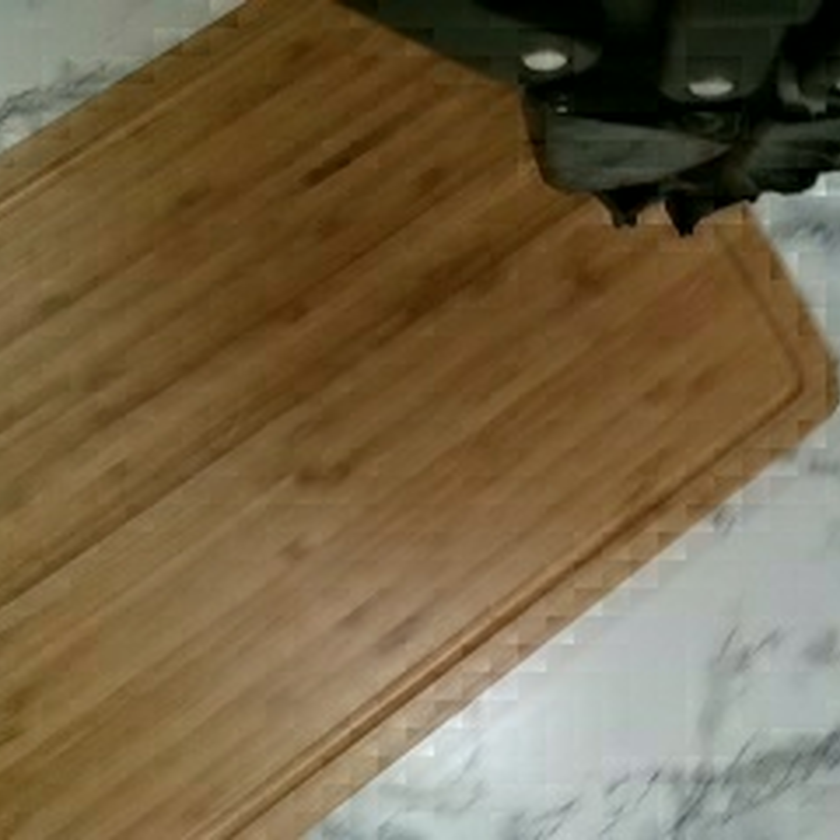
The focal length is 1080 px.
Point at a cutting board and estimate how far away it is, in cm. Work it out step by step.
Pixel: (229, 509)
Edge pixels: (54, 126), (432, 727)
Size in the image = √((432 - 54)² + (727 - 126)²) = 710 px
True size ≈ 29.6 cm
Depth = focal length · true size / size in the image = 1080 · 29.6 / 710 = 45.0 cm
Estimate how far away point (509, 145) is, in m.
0.470
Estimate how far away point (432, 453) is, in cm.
43.9
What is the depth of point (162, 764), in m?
0.411
